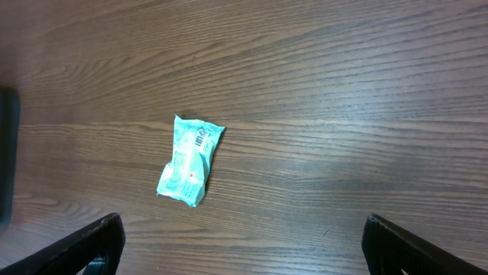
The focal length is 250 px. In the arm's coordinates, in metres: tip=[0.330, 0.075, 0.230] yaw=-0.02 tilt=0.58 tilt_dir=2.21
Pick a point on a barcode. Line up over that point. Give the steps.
Barcode: at (202, 133)
Spot straight below the gripper: (312, 167)
Gap right in the picture ~ -0.153 m
Gap up in the picture ~ 0.043 m
Picture right, in the arm's axes = (cos(yaw), sin(yaw)) = (cos(-0.02), sin(-0.02)) = (1.000, -0.020)
Picture up, in the arm's axes = (-sin(yaw), cos(yaw)) = (0.020, 1.000)
Move = gap right * picture right + gap up * picture up = -0.153 * (1.000, -0.020) + 0.043 * (0.020, 1.000) = (-0.152, 0.046) m
New position = tip + move = (0.330, 0.075) + (-0.152, 0.046) = (0.178, 0.121) m
Length of the move = sqrt((-0.152)**2 + 0.046**2) = 0.159 m
Lined up before the move (within 0.02 m)? 0.159 >= 0.02, so no
